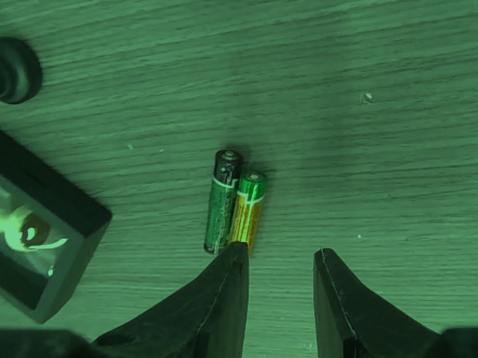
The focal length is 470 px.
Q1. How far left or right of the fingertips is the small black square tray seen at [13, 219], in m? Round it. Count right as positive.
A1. -0.12

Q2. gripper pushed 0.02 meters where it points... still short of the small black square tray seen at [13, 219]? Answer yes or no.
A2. Yes.

